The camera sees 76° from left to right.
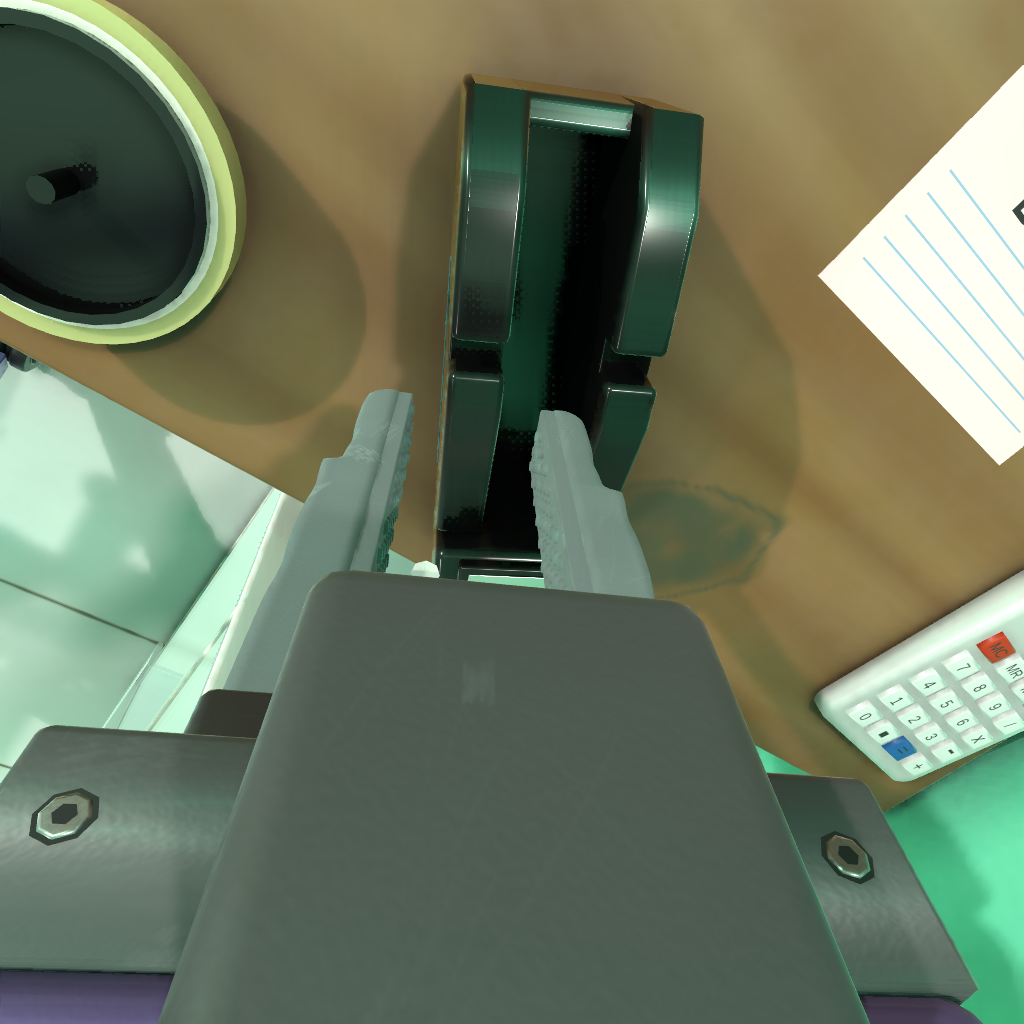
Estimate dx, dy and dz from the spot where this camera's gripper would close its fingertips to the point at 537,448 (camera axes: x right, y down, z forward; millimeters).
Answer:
(16, 5, -7)

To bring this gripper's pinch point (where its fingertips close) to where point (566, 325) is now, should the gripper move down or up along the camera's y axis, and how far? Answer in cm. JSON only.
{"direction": "up", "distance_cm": 4.0}

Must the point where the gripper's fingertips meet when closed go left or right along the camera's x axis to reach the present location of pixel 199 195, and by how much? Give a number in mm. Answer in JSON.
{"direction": "left", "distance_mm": 71}

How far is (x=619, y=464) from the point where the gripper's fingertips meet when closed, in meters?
0.046

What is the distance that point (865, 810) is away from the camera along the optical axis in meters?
0.065

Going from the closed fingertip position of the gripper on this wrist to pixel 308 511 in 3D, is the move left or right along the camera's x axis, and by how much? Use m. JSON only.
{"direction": "left", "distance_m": 0.025}

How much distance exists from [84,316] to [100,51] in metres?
0.066

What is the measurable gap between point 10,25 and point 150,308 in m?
0.066

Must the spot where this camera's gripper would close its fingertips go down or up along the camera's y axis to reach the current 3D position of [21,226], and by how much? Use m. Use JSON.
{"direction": "up", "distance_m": 0.056}

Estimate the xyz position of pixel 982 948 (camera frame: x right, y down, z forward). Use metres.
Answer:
(0.256, 0.237, 0.357)

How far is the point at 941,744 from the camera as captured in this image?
14.04 inches

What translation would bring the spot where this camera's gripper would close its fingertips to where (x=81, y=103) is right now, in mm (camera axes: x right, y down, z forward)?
(-97, -80, -5)

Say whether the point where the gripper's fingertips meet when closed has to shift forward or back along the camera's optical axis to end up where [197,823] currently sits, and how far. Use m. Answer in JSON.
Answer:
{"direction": "back", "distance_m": 0.113}

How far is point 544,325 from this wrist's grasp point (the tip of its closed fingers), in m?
0.065

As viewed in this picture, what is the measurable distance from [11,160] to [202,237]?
0.158ft

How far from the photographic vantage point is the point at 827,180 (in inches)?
8.21

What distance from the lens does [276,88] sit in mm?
183

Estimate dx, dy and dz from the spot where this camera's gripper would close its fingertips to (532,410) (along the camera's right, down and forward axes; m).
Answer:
(0.017, -0.015, 0.063)

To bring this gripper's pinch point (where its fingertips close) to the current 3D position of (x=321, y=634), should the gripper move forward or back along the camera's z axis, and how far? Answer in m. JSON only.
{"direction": "back", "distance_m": 0.123}

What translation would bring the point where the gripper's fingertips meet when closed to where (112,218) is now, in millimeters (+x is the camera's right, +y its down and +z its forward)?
(-98, -58, 10)
